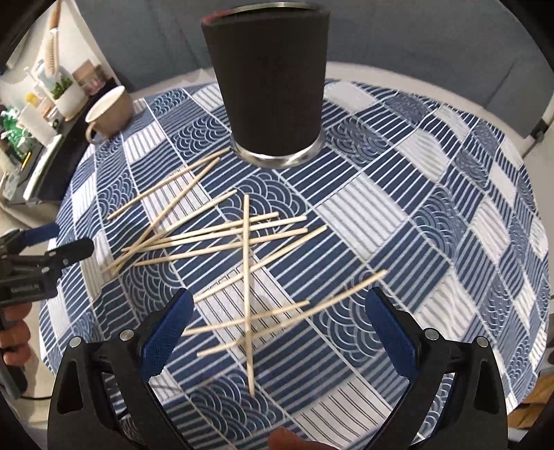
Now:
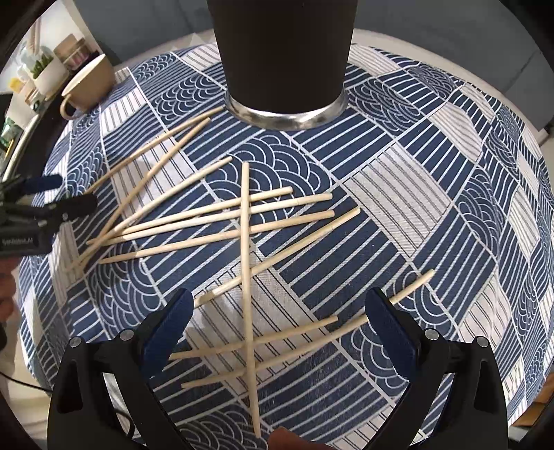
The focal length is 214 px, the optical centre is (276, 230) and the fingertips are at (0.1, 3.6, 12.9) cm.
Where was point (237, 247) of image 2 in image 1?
[241, 253]
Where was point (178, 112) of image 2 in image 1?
[193, 150]
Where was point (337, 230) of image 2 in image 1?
[309, 241]
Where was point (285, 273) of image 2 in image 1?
[273, 271]
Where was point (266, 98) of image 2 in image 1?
[260, 145]
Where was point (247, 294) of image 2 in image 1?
[247, 284]
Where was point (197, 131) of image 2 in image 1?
[210, 168]
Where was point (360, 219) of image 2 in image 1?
[326, 233]
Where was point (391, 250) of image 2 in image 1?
[350, 255]
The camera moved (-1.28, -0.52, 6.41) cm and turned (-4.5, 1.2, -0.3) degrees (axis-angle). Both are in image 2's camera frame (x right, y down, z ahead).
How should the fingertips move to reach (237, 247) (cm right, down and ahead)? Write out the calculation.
In image 1: (241, 253)
Lens distortion: small
Corrected for the turn = (241, 253) rotated by (4.5, -1.2, 0.3) degrees = (237, 236)
Parallax in y = 236 − 247 = -11 px
Pixels from centre = 236 − 230 = 6 px
Depth = (focal length × move down − pixels from centre × move ahead) ÷ parallax = (214 × (-0.52) − 6 × 6.41) ÷ (-11) = (-111.28 − 38.46) ÷ (-11) = -149.74 ÷ (-11) = 13.6 cm
Right of the camera = (x − centre x) × depth ÷ focal length = (237 − 276) × 13.6 ÷ 214 = -2.5 cm
Down from the camera = (y − centre y) × depth ÷ focal length = (247 − 230) × 13.6 ÷ 214 = 1.1 cm
From the fingertips = (right, down, depth) − fingertips = (-2.5, 1.1, 13.6) − (0.1, 3.6, 12.9) = (-2.6, -2.5, 0.7) cm
Between the fingers? no
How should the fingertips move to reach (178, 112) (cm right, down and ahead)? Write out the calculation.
In image 1: (193, 150)
Lens distortion: too large to triangulate
Depth by eye ≈ 17.9 cm
Right of the camera ≈ -10.2 cm
Down from the camera ≈ -12.2 cm
From the fingertips = (right, down, depth) − fingertips = (-10.2, -12.2, 17.9) − (0.1, 3.6, 12.9) = (-10.3, -15.8, 5.0) cm
Between the fingers? no
